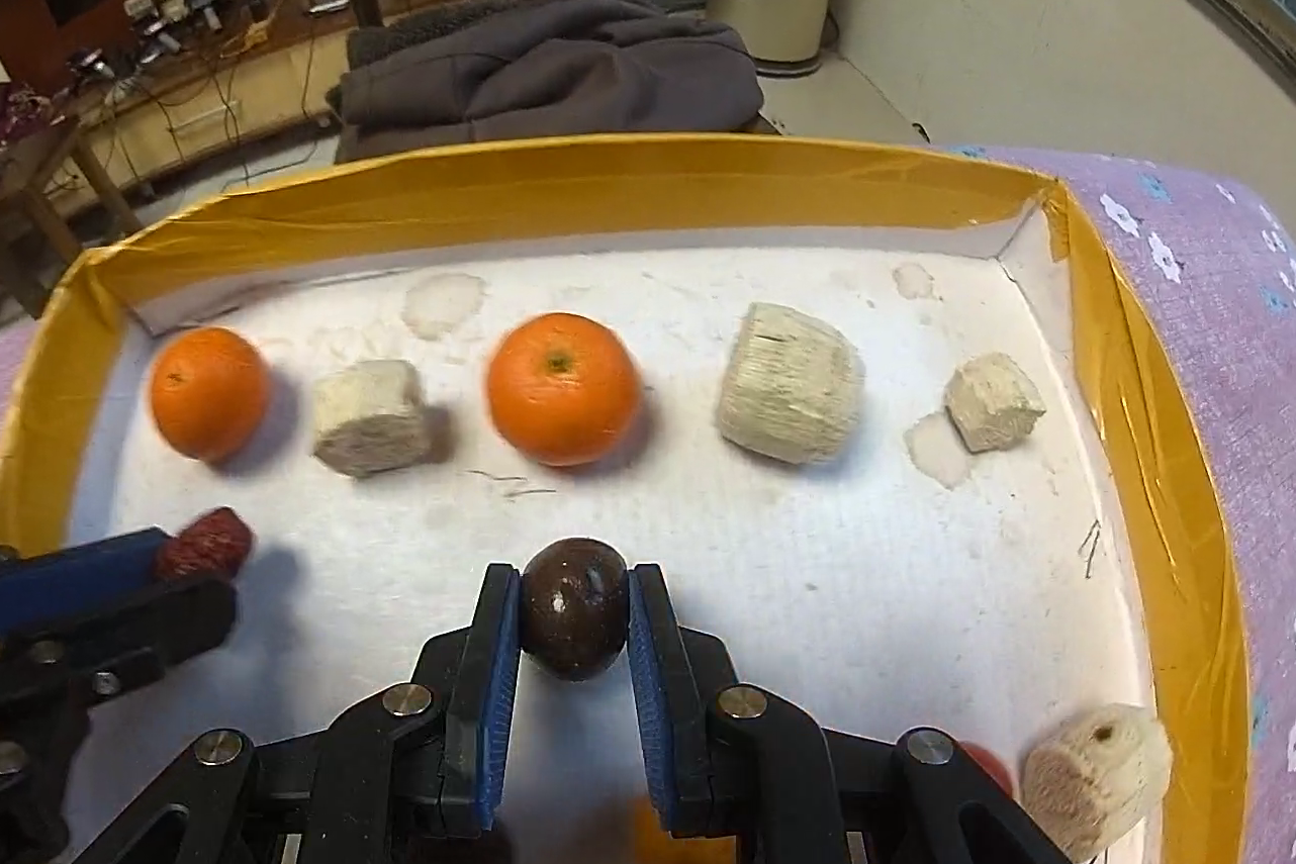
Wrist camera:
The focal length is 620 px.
> Let's figure out how wide the orange fruit located at (x=561, y=383) is.
Options: 2.4 in | 1.3 in | 4.4 in
1.3 in
> Find the distance between the orange fruit located at (x=561, y=383) and the camera.
Options: 5.1 in | 2.3 in | 1.1 in | 0.5 in
5.1 in
> So how far away from us is the smooth round dark-brown fruit located at (x=572, y=593) in this picture?
Options: 4.3 in | 3.0 in | 6.1 in | 8.7 in
4.3 in
